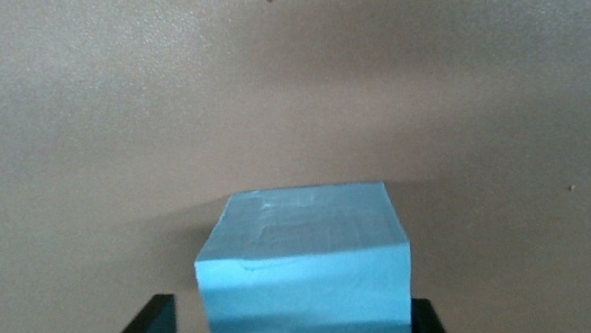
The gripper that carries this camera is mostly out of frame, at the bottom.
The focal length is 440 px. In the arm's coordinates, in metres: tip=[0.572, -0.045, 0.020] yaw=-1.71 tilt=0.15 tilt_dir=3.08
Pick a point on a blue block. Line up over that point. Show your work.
Blue block: at (305, 267)
Going straight down, the gripper lands at: (291, 327)
Offset right in the picture ≈ 0.008 m
Offset up in the picture ≈ 0.045 m
Picture right, in the arm's axes = (cos(yaw), sin(yaw)) = (cos(-1.71), sin(-1.71)) = (-0.139, -0.990)
Picture up, in the arm's axes = (-sin(yaw), cos(yaw)) = (0.990, -0.139)
Move = offset right · picture right + offset up · picture up = 0.008 · (-0.139, -0.990) + 0.045 · (0.990, -0.139) = (0.043, -0.014) m
Goal = tip + move = (0.572, -0.045) + (0.043, -0.014) = (0.615, -0.059) m
Distance to move = √(0.043² + (-0.014)²) = 0.045 m
Lined up already (within 0.02 m)? 0.045 ≥ 0.02, so no
